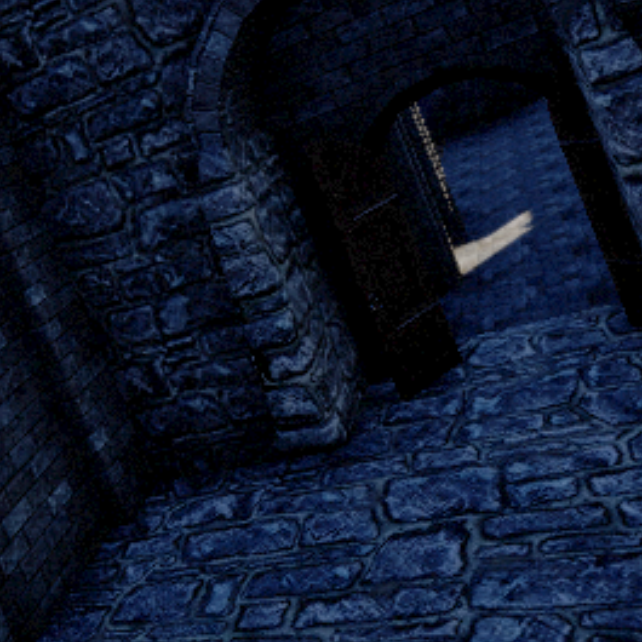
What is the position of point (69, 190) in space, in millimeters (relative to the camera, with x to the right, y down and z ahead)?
(-2434, -1257, 7131)

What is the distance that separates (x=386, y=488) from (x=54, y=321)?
3.23 metres

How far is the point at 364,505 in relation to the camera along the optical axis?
6.74 metres

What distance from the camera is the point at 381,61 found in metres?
7.38

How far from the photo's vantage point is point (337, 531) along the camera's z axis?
6.53m

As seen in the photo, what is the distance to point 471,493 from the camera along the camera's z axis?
645 centimetres

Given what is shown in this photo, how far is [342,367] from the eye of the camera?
8027 millimetres

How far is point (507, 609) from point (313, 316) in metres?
3.08

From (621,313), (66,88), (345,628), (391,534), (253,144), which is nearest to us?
(345,628)

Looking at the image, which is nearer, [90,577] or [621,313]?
[90,577]

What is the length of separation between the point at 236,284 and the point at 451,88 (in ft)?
49.3

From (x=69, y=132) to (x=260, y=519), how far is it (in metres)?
3.82

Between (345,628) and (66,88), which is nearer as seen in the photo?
(345,628)

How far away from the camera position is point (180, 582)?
21.5 ft

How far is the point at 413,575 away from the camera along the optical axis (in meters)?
5.83

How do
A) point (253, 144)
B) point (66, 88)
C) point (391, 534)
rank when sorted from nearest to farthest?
point (391, 534), point (66, 88), point (253, 144)

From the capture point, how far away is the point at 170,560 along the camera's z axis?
688 centimetres

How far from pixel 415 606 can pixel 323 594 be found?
0.68 m

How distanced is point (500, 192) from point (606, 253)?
6408 millimetres

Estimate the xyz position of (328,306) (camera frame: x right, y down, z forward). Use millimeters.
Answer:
(22, -206, 8127)

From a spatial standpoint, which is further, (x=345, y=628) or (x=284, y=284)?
(x=284, y=284)

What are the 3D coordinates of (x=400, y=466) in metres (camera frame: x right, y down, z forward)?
(0.58, 1.11, 7.08)

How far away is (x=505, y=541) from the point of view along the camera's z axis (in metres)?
5.86
